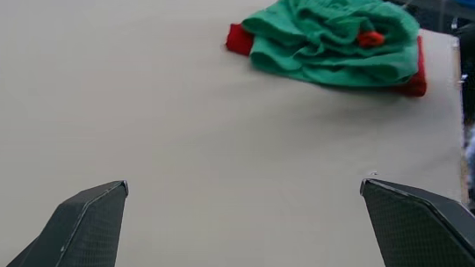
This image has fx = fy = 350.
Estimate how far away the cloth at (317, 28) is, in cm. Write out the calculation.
Physical size ≈ 18.9 cm
Opposite edges: (247, 18), (415, 43)
Apparent size = √((415 − 247)² + (43 − 18)²) = 170 px
Depth = focal length × physical size ÷ apparent size = 350 × 18.9 ÷ 170 = 38.9 cm
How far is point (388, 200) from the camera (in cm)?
8.7
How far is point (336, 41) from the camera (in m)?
0.38
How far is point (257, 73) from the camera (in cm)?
36.8
